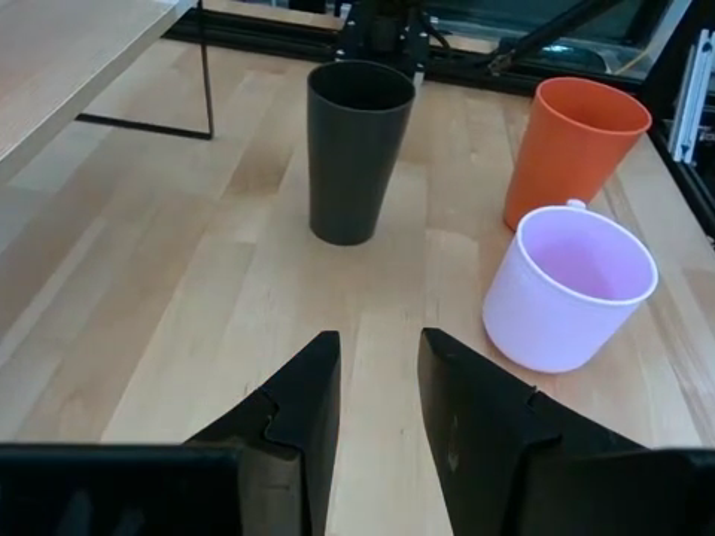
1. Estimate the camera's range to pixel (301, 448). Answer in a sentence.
It's about 6.1 cm away.
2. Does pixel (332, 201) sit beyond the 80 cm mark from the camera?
no
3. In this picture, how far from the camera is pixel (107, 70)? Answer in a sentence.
The depth is 27.8 cm.
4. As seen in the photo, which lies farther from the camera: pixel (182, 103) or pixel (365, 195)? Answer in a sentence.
It's pixel (182, 103).
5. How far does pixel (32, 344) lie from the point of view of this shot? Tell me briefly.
Roughly 30.8 cm.
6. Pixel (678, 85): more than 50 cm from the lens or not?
yes
